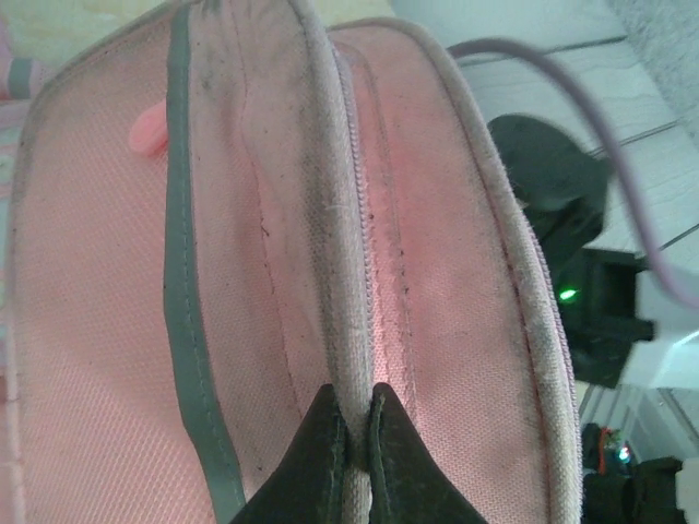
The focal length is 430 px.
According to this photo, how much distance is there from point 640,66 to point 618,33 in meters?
0.051

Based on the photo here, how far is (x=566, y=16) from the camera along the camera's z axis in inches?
22.15

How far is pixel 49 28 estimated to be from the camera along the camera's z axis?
0.331 m

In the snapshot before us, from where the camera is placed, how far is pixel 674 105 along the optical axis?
53.2 cm

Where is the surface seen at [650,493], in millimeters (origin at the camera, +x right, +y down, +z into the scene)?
(314, 240, 439)

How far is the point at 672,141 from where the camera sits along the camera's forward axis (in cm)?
55.5

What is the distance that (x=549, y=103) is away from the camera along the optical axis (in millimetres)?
611

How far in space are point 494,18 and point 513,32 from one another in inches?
1.37

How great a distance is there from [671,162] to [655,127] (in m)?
0.052

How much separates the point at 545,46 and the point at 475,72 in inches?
3.94

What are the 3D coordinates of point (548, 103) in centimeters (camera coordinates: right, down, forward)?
(29.1, -22.8, 61.1)

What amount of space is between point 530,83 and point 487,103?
0.064 metres

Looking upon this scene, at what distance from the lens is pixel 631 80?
1.807ft

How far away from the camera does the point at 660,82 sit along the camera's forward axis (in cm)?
52.9

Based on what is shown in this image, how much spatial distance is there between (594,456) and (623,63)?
511 mm

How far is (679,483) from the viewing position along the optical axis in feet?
1.393

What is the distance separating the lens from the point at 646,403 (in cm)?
67.1

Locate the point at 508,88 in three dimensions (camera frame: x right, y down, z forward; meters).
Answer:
(0.241, -0.258, 0.635)
